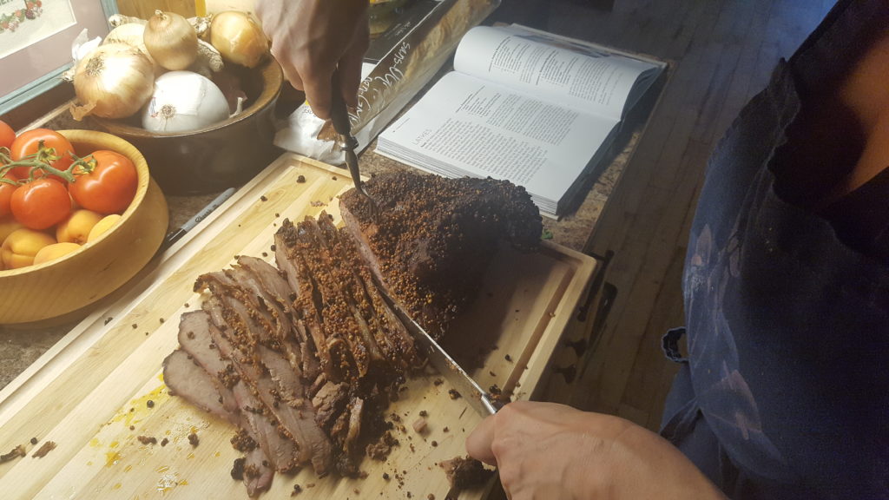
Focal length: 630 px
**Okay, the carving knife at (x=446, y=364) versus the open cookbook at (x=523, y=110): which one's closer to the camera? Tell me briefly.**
Pretty sure it's the carving knife.

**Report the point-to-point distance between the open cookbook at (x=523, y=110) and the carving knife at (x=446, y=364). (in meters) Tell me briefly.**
approx 0.349 m

